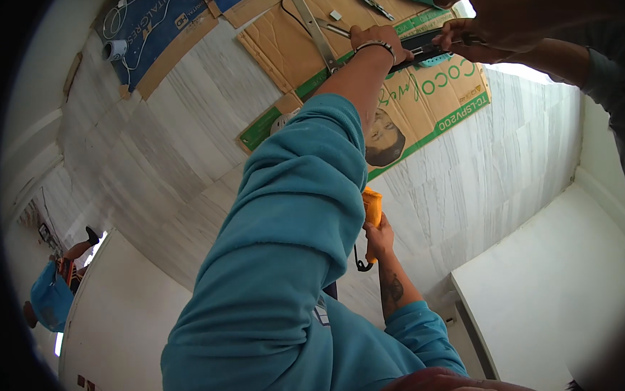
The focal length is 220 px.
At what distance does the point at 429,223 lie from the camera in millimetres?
1252

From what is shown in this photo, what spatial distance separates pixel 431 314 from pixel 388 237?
238 millimetres

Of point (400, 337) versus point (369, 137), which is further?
point (369, 137)

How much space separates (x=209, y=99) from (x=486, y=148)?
4.726 feet

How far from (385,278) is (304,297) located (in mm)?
369

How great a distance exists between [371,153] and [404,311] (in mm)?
734

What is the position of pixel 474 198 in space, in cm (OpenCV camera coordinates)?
(103.9, 3.1, 115.7)

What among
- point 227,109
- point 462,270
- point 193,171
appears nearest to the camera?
point 227,109

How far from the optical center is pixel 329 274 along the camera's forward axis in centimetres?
17.1

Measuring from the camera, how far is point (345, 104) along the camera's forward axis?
18.1 centimetres

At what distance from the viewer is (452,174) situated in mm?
1047

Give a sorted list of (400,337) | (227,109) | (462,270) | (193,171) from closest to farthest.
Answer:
(400,337), (227,109), (193,171), (462,270)

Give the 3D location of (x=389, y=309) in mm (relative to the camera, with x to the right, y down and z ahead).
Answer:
(149, 233, 386)

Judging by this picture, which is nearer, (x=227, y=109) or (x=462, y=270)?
(x=227, y=109)

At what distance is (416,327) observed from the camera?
299 mm

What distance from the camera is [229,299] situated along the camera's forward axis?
0.380 ft

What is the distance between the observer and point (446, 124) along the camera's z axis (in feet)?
2.85

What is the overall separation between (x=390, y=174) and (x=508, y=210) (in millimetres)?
1192

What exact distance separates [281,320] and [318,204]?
8.0cm

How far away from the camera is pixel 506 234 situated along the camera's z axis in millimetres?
1427

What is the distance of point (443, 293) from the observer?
6.098 ft

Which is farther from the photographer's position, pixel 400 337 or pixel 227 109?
pixel 227 109

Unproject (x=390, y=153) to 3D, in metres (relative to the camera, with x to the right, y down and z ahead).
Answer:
(0.357, -0.195, 0.961)
